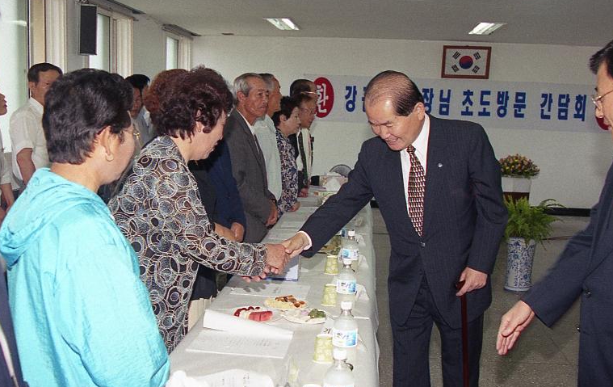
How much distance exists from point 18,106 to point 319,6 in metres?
3.67

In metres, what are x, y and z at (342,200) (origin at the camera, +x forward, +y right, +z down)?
(2.89, 0.15, 0.03)

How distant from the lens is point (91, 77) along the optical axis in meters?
1.56

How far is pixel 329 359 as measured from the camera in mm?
1929

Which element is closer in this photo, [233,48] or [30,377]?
[30,377]

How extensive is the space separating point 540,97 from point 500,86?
0.74 m

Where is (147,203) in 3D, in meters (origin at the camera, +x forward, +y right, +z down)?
(2.10, -0.50, 0.03)

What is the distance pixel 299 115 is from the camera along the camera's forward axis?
581 centimetres

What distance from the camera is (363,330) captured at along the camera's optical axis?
7.35ft

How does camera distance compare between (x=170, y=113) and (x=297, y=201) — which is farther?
(x=297, y=201)

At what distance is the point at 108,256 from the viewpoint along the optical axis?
135cm

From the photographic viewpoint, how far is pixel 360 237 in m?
3.72

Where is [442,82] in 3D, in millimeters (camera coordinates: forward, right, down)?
(11774, 2382, -1927)

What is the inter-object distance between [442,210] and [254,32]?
9.37 meters

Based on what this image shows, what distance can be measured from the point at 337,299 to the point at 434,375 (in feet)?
5.50

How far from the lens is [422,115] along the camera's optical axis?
2597mm

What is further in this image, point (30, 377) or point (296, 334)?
point (296, 334)

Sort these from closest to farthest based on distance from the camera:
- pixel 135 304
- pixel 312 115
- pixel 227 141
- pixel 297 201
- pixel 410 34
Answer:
pixel 135 304
pixel 227 141
pixel 297 201
pixel 312 115
pixel 410 34

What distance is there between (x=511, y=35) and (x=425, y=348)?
8.95m

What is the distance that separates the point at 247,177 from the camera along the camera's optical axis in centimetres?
382

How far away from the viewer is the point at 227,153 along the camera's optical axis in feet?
11.5

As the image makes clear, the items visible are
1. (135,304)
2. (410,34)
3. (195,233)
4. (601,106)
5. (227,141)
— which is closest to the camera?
(135,304)

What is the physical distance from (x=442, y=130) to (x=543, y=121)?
10027 mm
